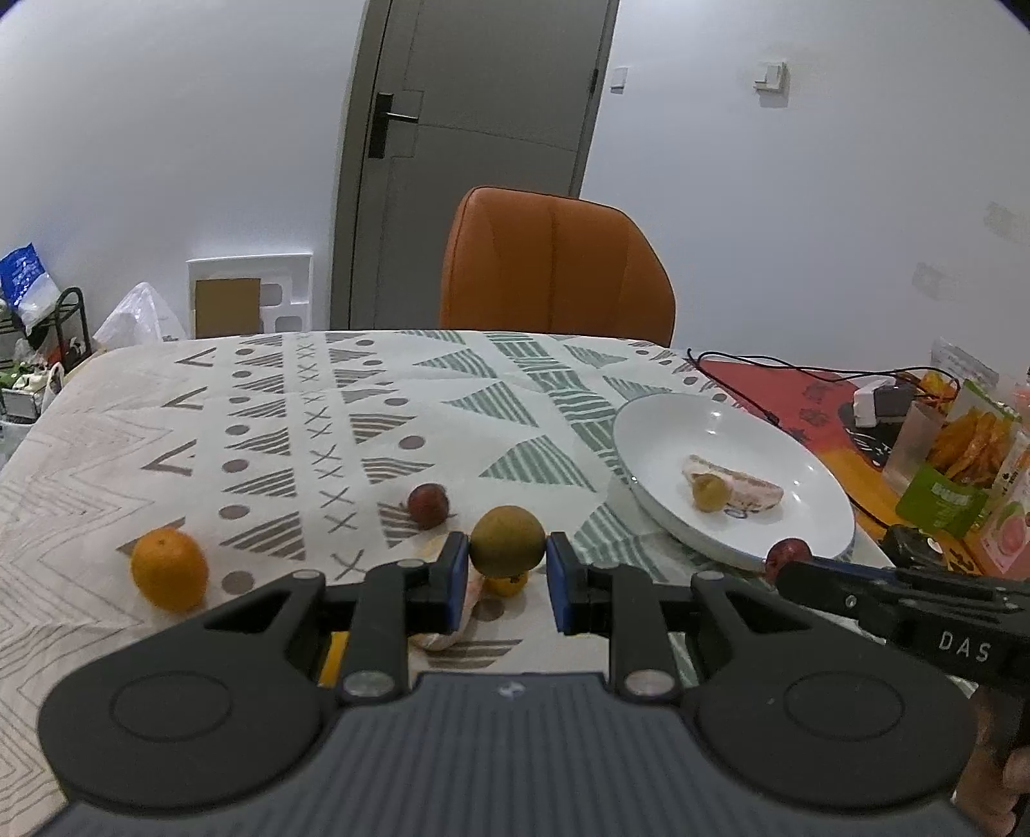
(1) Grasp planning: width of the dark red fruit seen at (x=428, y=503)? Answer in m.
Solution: About 0.025 meters.
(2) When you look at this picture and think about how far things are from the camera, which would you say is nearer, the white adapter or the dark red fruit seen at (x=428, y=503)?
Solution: That's the dark red fruit.
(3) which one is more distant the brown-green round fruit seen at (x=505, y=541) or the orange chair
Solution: The farther one is the orange chair.
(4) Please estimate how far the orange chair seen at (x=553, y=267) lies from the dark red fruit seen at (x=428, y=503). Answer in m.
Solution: Roughly 0.663 meters.
